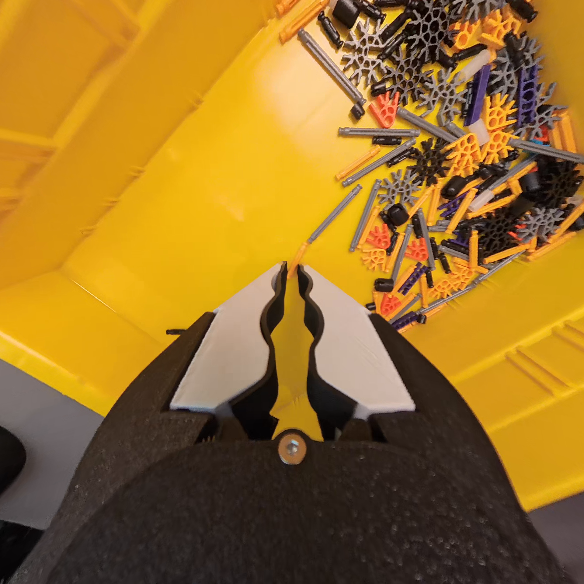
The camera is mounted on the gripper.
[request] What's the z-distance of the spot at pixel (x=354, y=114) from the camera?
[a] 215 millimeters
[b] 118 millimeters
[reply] [b] 118 millimeters
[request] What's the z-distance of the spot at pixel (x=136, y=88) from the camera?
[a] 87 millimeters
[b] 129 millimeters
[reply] [a] 87 millimeters
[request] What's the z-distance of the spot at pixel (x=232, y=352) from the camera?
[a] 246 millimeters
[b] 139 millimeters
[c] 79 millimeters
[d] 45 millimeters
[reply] [c] 79 millimeters
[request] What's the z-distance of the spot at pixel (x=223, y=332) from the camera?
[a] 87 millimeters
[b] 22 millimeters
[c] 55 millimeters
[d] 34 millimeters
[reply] [a] 87 millimeters
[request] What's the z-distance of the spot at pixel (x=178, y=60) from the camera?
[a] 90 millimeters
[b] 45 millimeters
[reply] [a] 90 millimeters
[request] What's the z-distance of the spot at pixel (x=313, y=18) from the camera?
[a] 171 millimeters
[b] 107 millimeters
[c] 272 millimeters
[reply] [b] 107 millimeters
